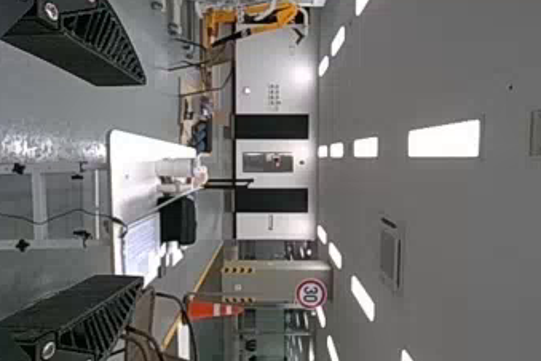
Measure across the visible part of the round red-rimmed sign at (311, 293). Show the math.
Physical size ≈ 46.0 cm
Endpoints: (296, 293), (326, 293)
Apparent size = 326 - 296 = 30 px
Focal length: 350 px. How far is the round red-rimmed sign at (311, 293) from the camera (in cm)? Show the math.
Depth = focal length · physical size / apparent size = 350 · 46.0 / 30 = 536.7 cm
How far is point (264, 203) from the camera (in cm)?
819.4
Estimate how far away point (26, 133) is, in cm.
175.1
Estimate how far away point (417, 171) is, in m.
3.462
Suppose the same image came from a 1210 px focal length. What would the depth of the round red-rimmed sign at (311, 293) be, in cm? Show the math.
Depth = focal length · physical size / apparent size = 1210 · 46.0 / 30 = 1855.3 cm
